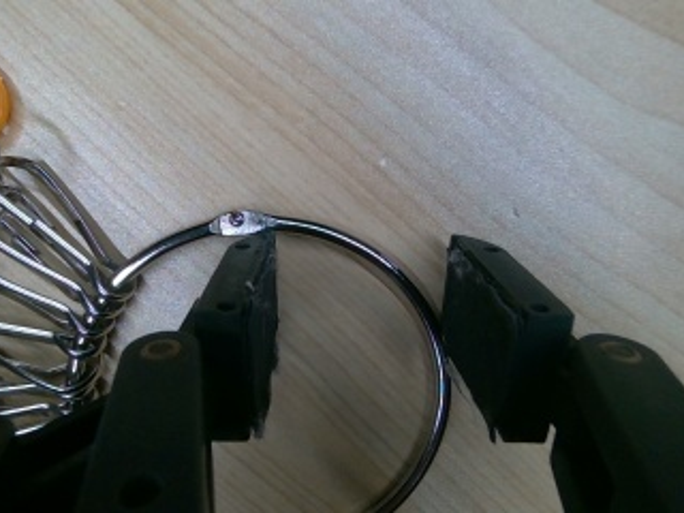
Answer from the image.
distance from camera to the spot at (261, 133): 0.107 metres.
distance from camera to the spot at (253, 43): 0.105 metres.
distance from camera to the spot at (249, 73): 0.105 metres.
